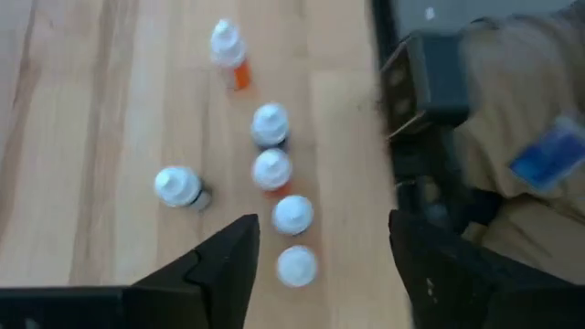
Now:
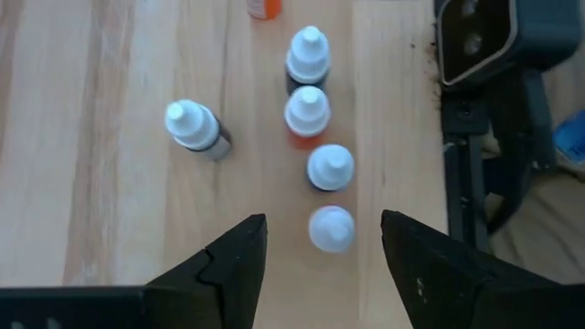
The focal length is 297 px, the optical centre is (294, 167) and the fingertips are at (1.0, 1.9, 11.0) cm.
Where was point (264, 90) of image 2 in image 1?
[240, 148]
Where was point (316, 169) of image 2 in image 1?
[280, 218]
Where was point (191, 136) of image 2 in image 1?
[176, 196]
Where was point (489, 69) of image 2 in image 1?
[416, 126]
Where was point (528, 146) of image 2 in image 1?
[453, 186]
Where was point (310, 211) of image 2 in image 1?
[279, 252]
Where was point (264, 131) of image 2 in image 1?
[240, 184]
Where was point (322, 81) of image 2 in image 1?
[283, 142]
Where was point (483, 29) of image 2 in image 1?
[408, 95]
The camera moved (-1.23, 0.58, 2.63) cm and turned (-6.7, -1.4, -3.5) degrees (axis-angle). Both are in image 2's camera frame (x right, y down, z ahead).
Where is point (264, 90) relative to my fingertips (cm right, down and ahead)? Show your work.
Same point in image 1: (240, 148)
Lens distortion: small
Without the rotation = (240, 148) rotated by (6.7, 1.4, 3.5) degrees = (249, 110)
Shift in y = 110 − 90 = 20 px
Pixels from centre = 110 − 167 = -57 px
Depth = (focal length × move down − pixels from centre × move ahead) ÷ shift = (297 × 0.58 − (-57) × 2.63) ÷ 20 = (172.26 − (-149.91)) ÷ 20 = 322.17 ÷ 20 = 16.1 cm
Right of the camera = (x − centre x) × depth ÷ focal length = (264 − 294) × 16.1 ÷ 297 = -1.6 cm
Down from the camera = (y − centre y) × depth ÷ focal length = (90 − 167) × 16.1 ÷ 297 = -4.2 cm
Offset = (right, down, depth) − fingertips = (-1.6, -4.2, 16.1) − (1.0, 1.9, 11.0) = (-2.6, -6.1, 5.1) cm
Between the fingers? no
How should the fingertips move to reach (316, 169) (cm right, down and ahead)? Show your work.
Same point in image 1: (280, 218)
Lens distortion: small
Without the rotation = (280, 218) rotated by (6.7, 1.4, 3.5) degrees = (285, 182)
Shift in x = 285 − 316 = -31 px
Pixels from centre = 285 − 294 = -9 px
Depth = (focal length × move right − pixels from centre × move ahead) ÷ shift = (297 × (-1.23) − (-9) × 2.63) ÷ (-31) = (-365.31 − (-23.67)) ÷ (-31) = -341.64 ÷ (-31) = 11.0 cm
Right of the camera = (x − centre x) × depth ÷ focal length = (316 − 294) × 11.0 ÷ 297 = 0.8 cm
Down from the camera = (y − centre y) × depth ÷ focal length = (169 − 167) × 11.0 ÷ 297 = 0.1 cm
Offset = (right, down, depth) − fingertips = (0.8, 0.1, 11.0) − (1.0, 1.9, 11.0) = (-0.2, -1.8, 0.0) cm
Between the fingers? maybe
